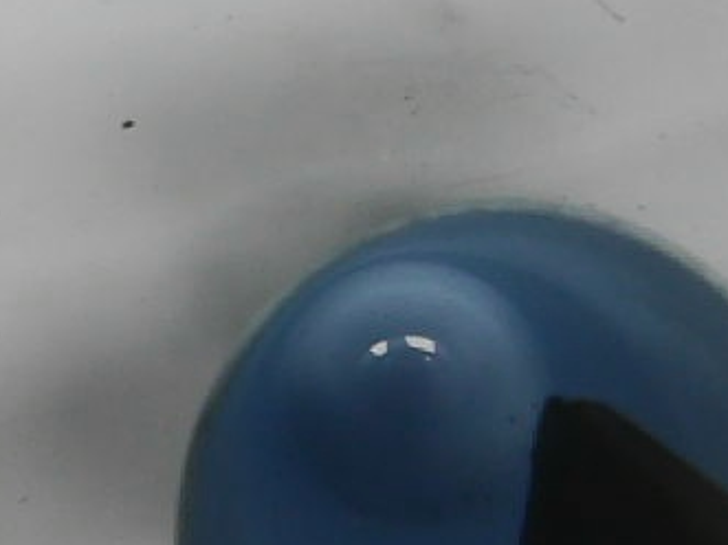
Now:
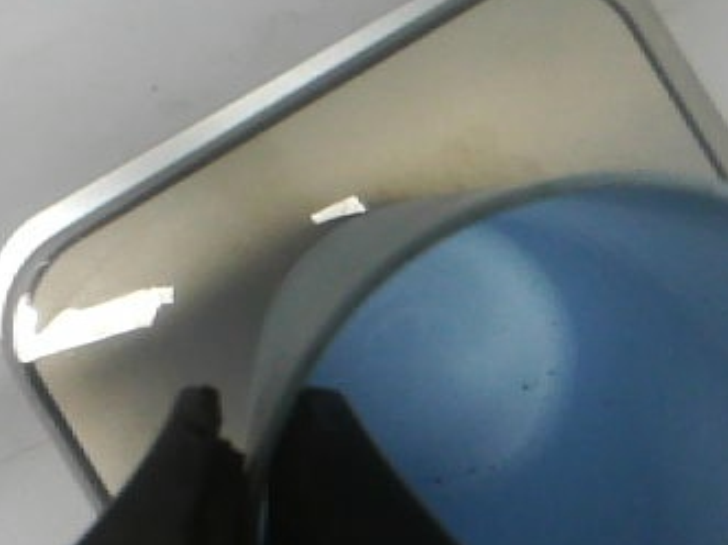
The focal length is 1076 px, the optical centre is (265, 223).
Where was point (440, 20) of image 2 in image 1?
out of view
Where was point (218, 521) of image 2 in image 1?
on the gripper
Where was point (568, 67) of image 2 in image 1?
out of view
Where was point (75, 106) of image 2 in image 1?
out of view
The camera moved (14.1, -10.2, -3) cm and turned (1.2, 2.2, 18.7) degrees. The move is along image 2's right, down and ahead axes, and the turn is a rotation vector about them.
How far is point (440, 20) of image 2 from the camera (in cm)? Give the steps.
In image 1: out of view, so can't triangulate
Depth by eye ≈ 20.8 cm
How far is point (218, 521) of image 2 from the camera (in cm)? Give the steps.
In image 1: it moves with the camera, so can't triangulate
Depth by eye ≈ 9.3 cm
